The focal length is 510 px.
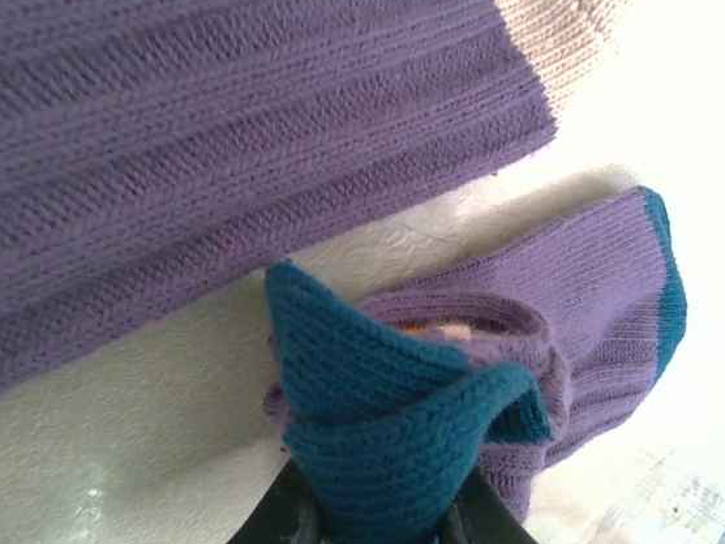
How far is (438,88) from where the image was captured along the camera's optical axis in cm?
8.0

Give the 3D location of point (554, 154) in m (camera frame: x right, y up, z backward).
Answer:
(0.048, 0.029, -0.126)

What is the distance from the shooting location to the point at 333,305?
0.068 metres

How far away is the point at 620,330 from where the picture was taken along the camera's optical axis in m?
0.144

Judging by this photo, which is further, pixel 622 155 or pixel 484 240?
pixel 622 155

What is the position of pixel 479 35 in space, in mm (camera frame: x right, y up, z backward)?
(19, 38, -81)

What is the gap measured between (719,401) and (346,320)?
12.86 inches

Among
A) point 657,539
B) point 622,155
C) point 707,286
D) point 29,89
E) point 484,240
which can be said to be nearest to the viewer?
point 29,89

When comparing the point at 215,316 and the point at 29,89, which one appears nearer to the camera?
the point at 29,89

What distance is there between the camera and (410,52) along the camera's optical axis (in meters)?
0.076

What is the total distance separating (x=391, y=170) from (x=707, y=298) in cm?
21.3

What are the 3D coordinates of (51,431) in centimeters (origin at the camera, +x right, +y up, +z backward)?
(-4.7, -2.4, -7.7)

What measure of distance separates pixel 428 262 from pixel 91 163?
0.235ft

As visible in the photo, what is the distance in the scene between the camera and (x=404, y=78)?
77mm

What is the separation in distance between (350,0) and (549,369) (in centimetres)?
7.5

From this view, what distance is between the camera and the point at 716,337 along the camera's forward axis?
254 millimetres

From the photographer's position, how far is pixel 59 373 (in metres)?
0.075

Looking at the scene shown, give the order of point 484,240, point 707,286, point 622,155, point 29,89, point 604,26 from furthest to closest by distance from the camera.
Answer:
1. point 707,286
2. point 622,155
3. point 484,240
4. point 604,26
5. point 29,89

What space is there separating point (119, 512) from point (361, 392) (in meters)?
0.054

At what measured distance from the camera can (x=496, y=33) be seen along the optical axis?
0.082 m

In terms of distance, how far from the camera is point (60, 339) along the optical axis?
6.3cm

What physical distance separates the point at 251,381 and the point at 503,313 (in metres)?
0.051

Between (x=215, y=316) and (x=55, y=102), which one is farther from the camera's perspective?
(x=215, y=316)
